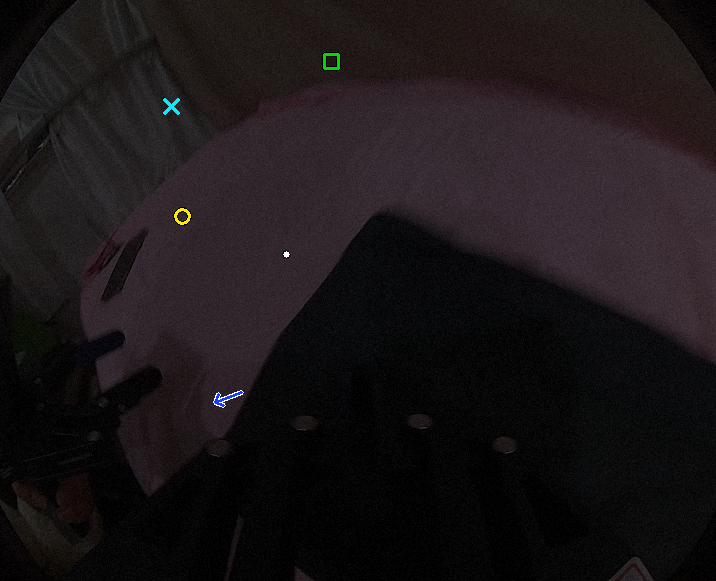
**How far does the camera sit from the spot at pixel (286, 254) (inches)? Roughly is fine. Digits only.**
11

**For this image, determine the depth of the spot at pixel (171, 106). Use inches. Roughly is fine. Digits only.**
22

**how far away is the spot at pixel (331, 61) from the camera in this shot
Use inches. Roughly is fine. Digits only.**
17

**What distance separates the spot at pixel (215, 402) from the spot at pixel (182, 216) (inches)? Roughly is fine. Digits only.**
16

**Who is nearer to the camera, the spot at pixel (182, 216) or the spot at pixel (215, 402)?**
spot at pixel (215, 402)

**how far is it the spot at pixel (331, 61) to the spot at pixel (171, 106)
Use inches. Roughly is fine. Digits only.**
22

